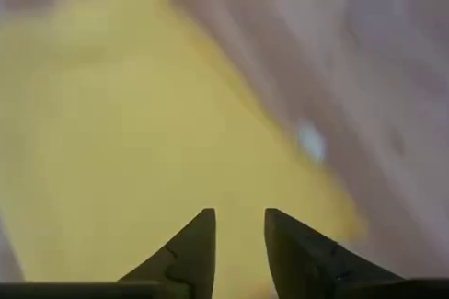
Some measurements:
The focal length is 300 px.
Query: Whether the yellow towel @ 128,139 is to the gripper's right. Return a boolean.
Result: false
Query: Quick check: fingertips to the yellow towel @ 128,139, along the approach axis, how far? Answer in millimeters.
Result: Still 122 mm.
